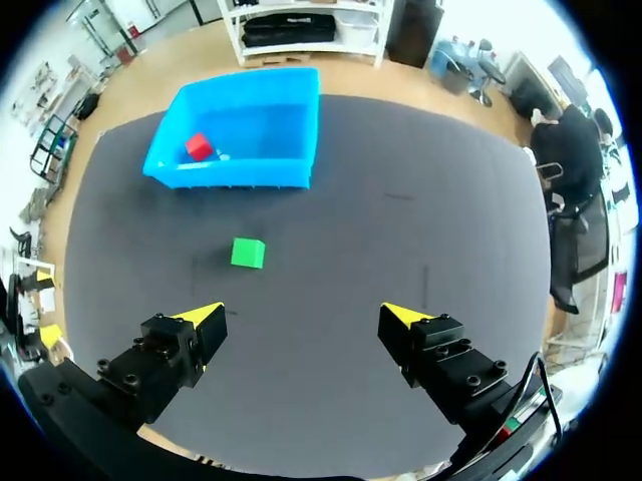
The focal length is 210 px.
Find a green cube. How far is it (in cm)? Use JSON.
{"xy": [248, 251], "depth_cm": 22.7}
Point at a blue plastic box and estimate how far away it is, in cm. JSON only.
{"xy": [257, 115], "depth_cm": 29.6}
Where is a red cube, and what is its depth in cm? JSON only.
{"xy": [199, 149], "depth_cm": 26.0}
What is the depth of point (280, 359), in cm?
22.7
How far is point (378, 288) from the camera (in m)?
0.24
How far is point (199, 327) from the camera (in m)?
0.07
